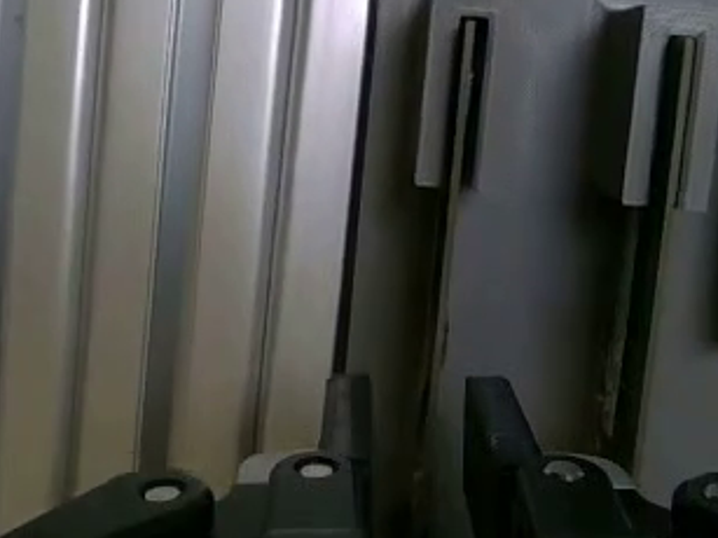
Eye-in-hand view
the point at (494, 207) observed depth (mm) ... 185
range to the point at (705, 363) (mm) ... 191
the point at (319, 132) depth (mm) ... 189
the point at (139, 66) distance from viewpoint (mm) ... 187
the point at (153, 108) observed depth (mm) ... 188
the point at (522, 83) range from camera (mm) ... 181
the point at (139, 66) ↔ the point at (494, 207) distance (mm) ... 78
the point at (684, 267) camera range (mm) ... 187
